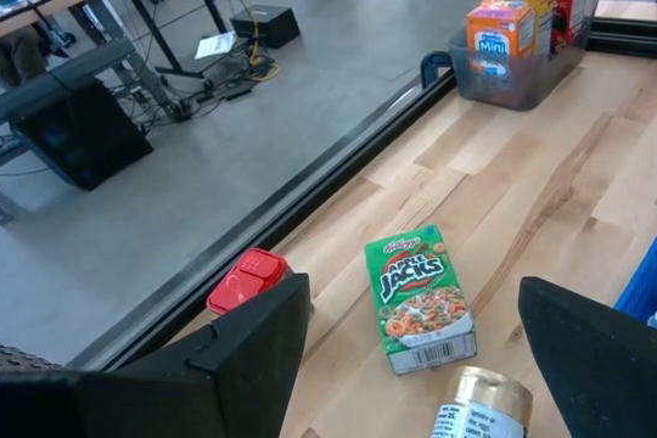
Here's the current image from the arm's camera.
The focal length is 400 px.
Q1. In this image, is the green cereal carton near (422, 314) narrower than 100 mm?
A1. Yes

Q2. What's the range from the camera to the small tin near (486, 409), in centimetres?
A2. 25.2 cm

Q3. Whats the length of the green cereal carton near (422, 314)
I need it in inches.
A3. 4.9 in

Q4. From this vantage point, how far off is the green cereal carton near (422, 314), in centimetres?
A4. 32.6 cm

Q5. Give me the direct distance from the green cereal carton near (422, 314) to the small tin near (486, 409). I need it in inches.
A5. 3.6 in

